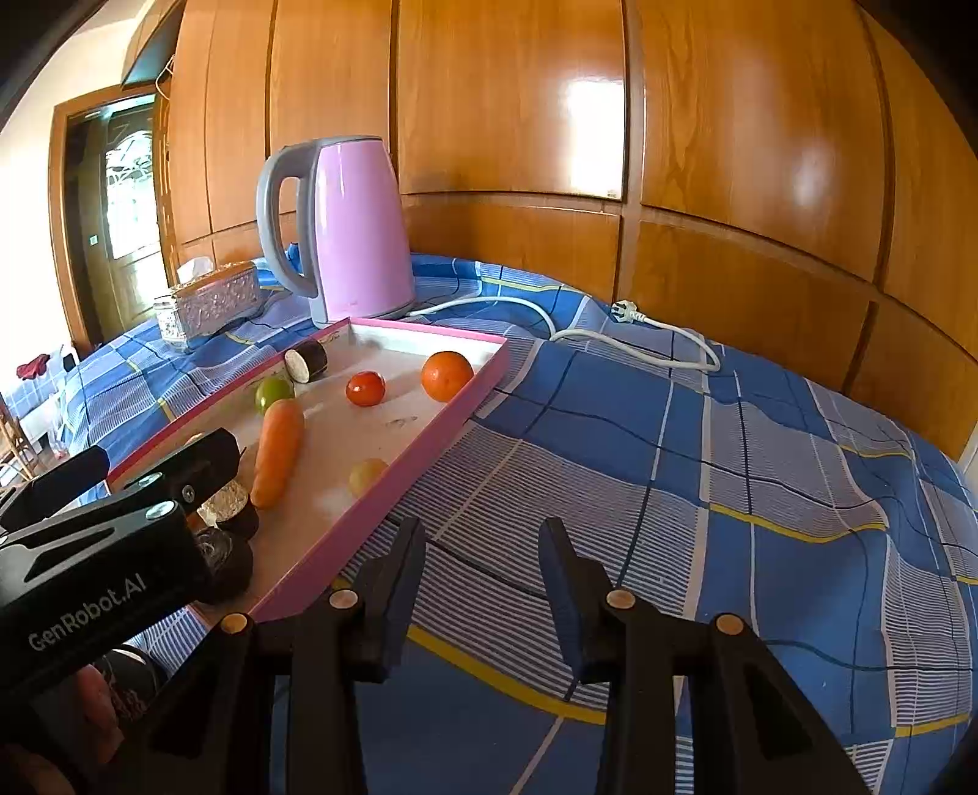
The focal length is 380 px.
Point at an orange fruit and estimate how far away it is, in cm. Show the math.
Pixel: (446, 371)
Opposite edges: (427, 392), (461, 355)
Size in pixels = √((461 − 427)² + (392 − 355)²) = 50 px
True size ≈ 3.8 cm
Depth = focal length × true size / size in pixels = 380 × 3.8 / 50 = 28.9 cm
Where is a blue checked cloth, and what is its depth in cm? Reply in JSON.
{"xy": [745, 490], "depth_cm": 22.1}
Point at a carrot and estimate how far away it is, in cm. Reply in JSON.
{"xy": [283, 426], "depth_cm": 22.3}
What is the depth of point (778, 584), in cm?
15.4
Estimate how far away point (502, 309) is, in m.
0.47
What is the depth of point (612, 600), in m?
0.07
